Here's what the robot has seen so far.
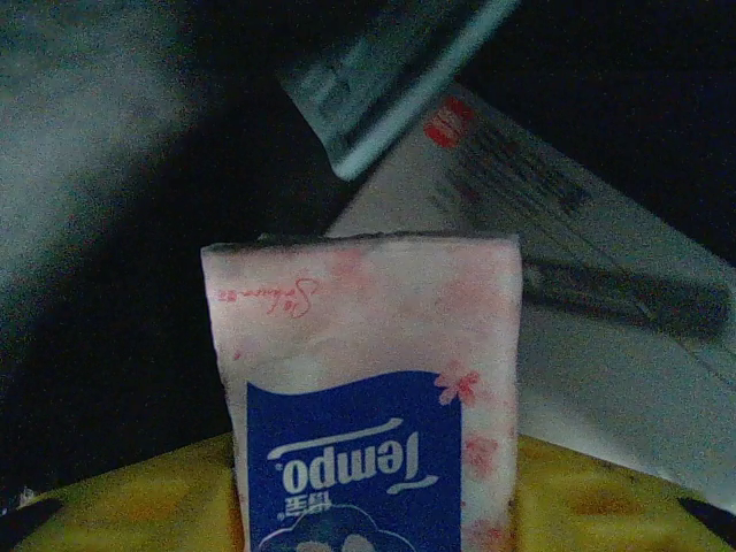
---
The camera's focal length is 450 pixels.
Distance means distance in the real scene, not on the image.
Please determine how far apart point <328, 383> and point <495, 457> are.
2.7cm
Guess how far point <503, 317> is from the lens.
6.6cm
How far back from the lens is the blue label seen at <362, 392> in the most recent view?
6.5cm
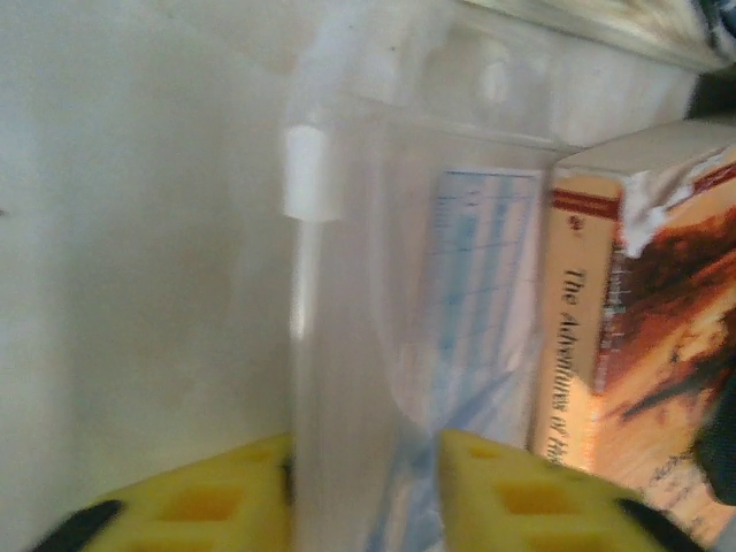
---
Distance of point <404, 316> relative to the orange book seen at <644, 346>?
6.4cm
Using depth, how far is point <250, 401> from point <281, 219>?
3.2cm
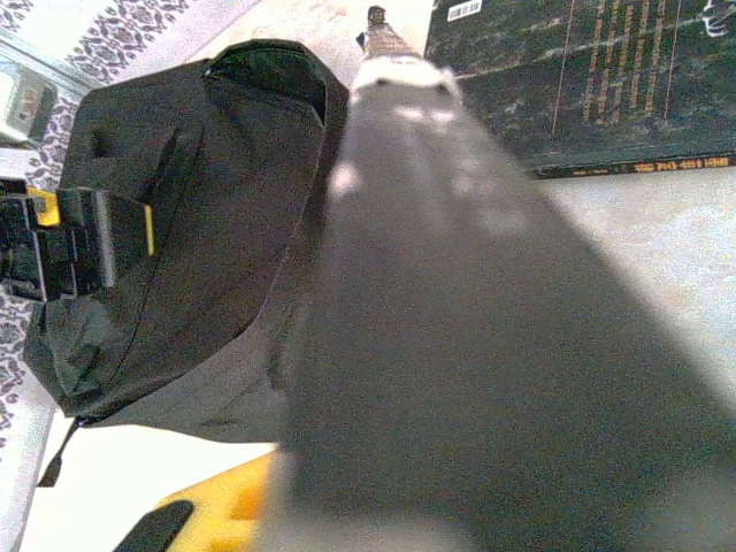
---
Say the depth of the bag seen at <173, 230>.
34.8cm
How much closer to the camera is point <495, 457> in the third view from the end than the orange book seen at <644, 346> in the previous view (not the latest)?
4.2cm
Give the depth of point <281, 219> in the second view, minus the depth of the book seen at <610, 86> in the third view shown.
-16.5cm
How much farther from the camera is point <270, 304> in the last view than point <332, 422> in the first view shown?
18.1cm
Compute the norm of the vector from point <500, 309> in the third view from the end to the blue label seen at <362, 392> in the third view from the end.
2.3cm
